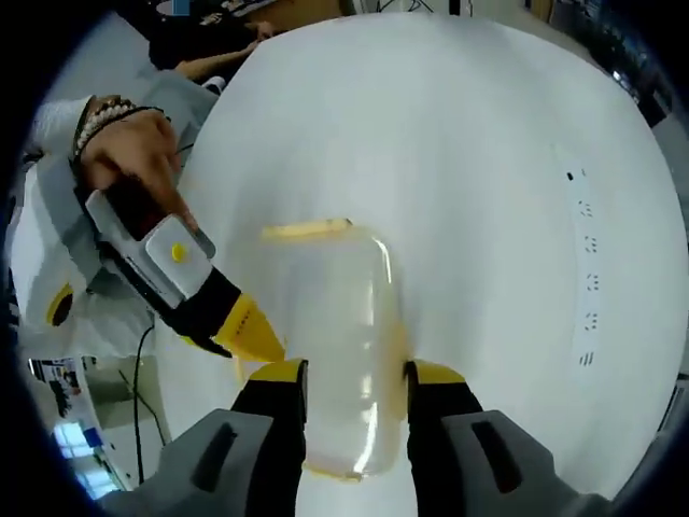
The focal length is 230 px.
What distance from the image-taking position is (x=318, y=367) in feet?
0.631

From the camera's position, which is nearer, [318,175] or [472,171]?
[472,171]

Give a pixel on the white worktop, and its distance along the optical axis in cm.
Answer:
(484, 162), 19.1 cm

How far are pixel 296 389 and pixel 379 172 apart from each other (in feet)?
0.654

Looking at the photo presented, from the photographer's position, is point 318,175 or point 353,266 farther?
point 318,175

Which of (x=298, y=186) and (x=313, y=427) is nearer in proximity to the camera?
(x=313, y=427)

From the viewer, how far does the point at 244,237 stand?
0.237m

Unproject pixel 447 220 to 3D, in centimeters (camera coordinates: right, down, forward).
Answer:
(8.4, -3.8, 19.1)

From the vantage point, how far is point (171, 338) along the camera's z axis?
245 mm

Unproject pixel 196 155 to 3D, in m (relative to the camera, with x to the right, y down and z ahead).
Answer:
(-0.278, -0.189, 0.299)

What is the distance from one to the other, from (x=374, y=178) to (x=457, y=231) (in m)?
0.094

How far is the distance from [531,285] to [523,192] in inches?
3.73

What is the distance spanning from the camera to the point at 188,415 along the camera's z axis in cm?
22.0

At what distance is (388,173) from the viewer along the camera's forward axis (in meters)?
0.211

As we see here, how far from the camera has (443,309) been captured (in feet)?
0.591

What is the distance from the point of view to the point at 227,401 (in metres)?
0.210

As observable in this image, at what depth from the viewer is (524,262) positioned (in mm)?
168

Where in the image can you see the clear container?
(328,323)

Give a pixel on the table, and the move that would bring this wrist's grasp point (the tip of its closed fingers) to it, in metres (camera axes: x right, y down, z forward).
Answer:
(517, 129), offset (0.185, -0.215, 0.059)

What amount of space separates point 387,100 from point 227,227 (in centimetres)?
25.1
